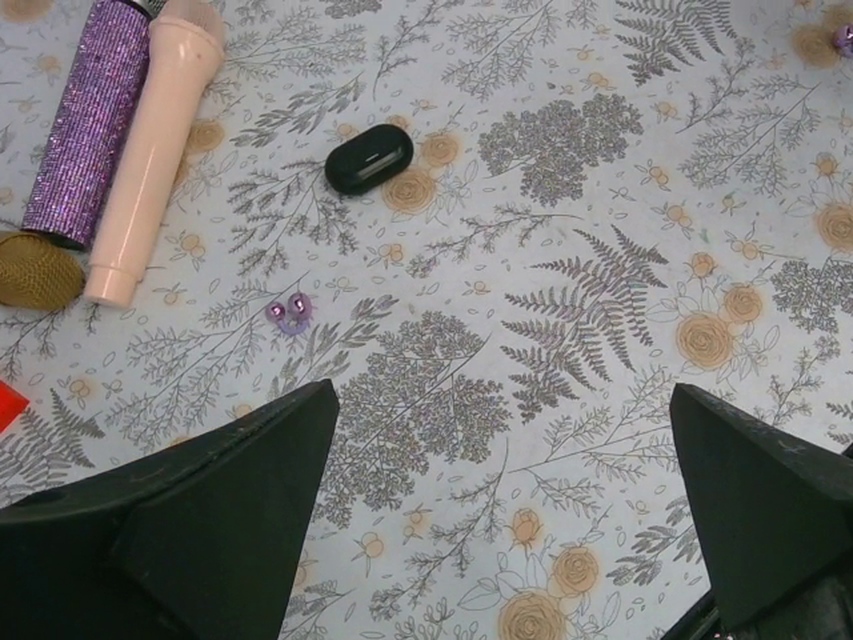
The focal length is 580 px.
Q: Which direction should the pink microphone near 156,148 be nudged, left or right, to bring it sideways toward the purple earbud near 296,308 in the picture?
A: Right
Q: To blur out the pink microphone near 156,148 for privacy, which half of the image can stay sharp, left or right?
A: Right
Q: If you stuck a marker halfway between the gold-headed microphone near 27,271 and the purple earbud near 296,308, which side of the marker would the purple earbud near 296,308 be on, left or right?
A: Right
